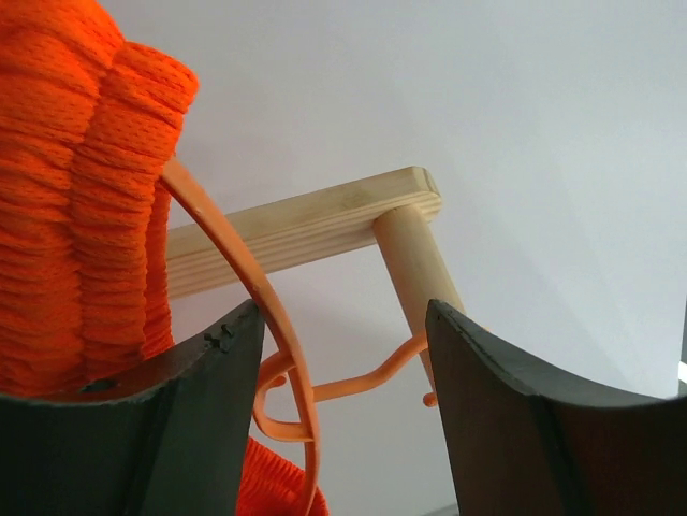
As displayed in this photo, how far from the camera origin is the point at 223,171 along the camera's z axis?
336 mm

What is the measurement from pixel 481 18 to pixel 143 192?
1.046ft

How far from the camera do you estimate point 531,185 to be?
38.1cm

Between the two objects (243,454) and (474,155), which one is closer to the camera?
(243,454)

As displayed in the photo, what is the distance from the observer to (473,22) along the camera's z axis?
324mm

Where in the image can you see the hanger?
(238,258)

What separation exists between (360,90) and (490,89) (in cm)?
10.9

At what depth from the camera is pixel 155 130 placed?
0.102 metres

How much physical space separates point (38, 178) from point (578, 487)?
0.400 feet

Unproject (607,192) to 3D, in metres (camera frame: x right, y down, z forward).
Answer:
(0.249, -0.065, 0.400)

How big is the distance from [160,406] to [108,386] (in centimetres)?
1.4

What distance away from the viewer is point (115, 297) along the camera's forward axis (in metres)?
0.112

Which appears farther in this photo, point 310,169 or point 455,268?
point 455,268

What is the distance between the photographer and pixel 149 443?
0.216 ft

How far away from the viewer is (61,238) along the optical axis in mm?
104

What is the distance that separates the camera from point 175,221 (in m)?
0.355

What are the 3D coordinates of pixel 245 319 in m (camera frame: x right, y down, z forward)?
(-0.031, 0.017, 0.124)

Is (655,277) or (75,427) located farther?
(655,277)
